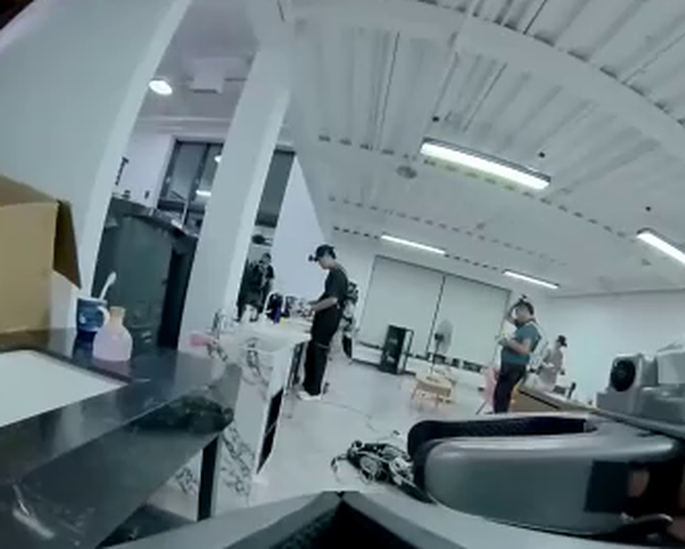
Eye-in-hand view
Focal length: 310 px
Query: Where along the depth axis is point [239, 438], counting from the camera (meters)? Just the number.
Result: 1.24
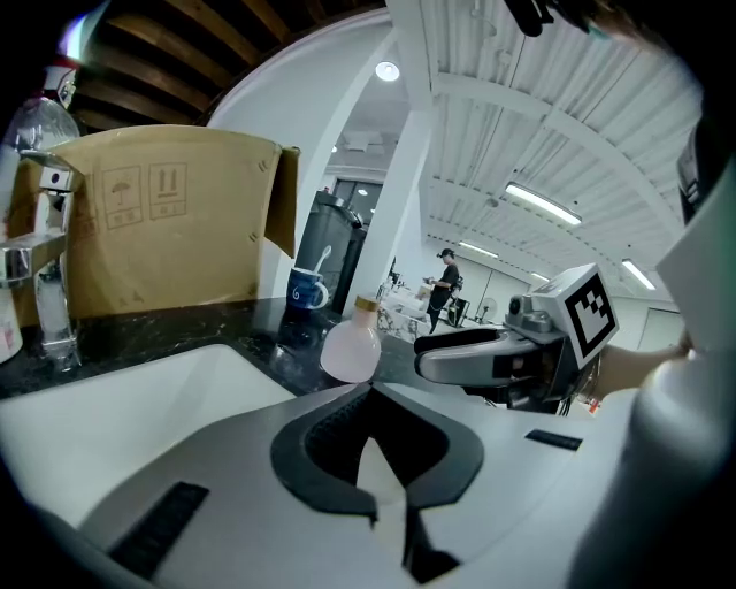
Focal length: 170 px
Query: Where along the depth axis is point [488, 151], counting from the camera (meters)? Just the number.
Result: 1.54
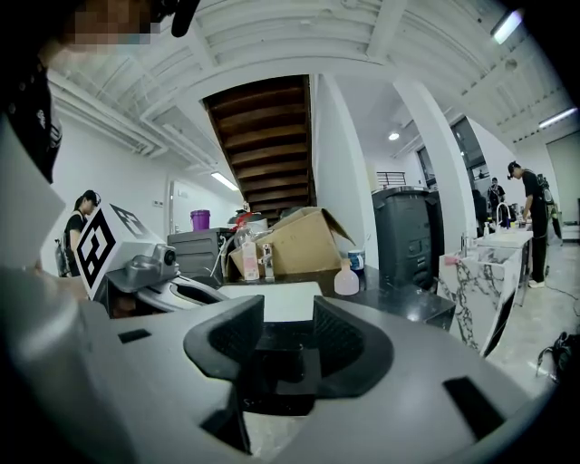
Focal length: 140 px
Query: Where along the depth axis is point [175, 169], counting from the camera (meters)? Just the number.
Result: 2.05
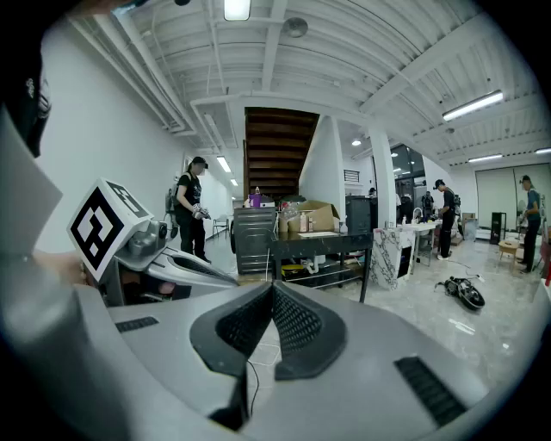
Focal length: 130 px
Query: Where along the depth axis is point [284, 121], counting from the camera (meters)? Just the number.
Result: 1.99
